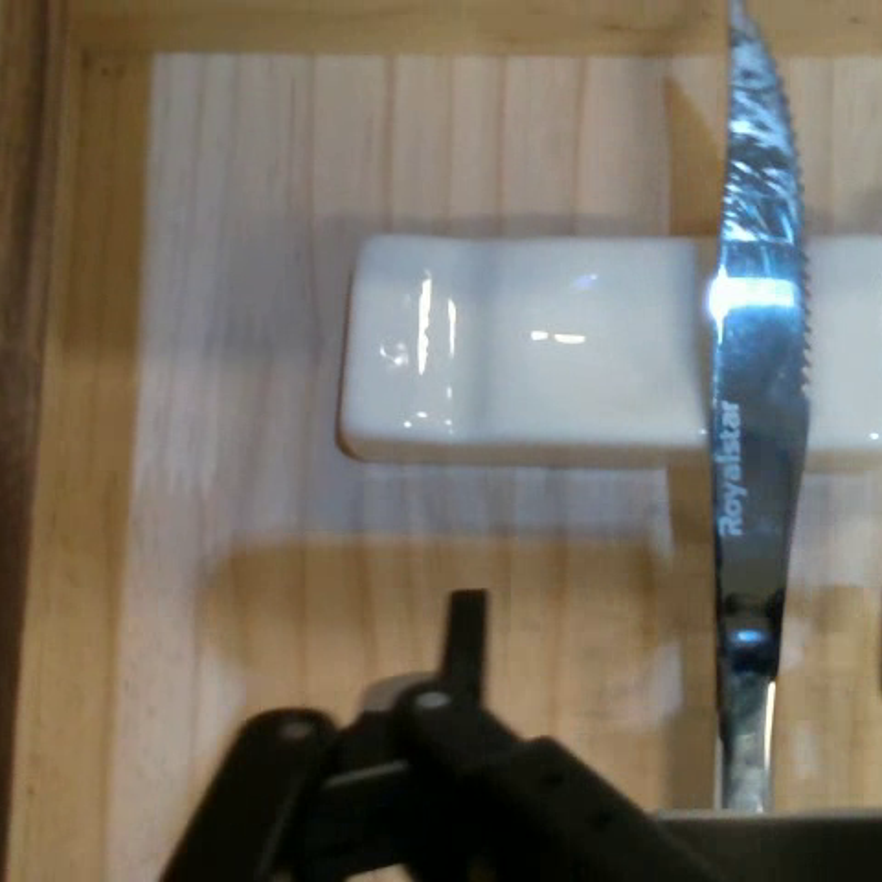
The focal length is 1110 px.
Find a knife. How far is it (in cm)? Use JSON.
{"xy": [757, 294], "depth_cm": 20.8}
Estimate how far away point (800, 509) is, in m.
0.222
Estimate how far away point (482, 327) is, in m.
0.213
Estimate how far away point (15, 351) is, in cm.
13.8
